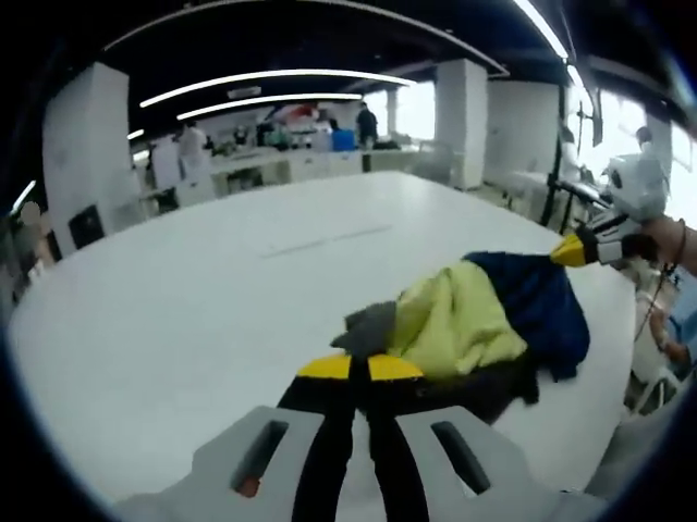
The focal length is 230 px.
Looking through the camera, the round white tabletop @ 196,294 is about 0.31 m away.
Looking through the camera, the spot at pixel 426,76 is about 3.93 m away.
Looking through the camera, the spot at pixel 447,160 is about 2.51 m away.
Looking through the camera, the spot at pixel 231,164 is about 2.07 m away.
Looking through the camera, the spot at pixel 524,412 is about 0.14 m away.
Looking through the camera, the spot at pixel 387,147 is about 2.53 m away.
The depth of the spot at pixel 364,91 minus the depth of the spot at pixel 498,197 comes out to 1.80 m.
The spot at pixel 426,76 and the spot at pixel 524,412 are 5.91 m apart.
